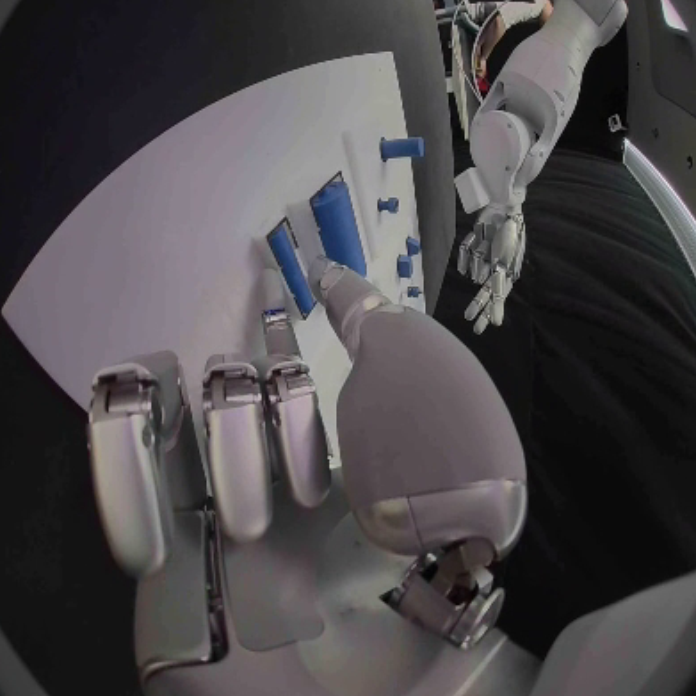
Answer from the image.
distance camera the board at (186, 207)
Measure in centimetres. Leave out the unit.
9.1

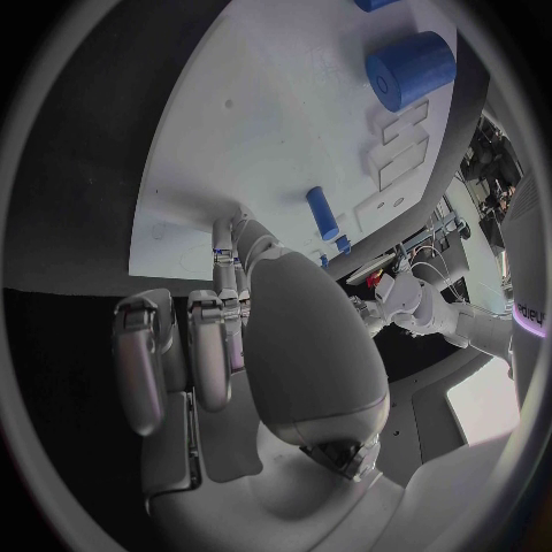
distance camera the lone peg at (323, 212)
Measure in centimetres. Leave out the unit.
12.1

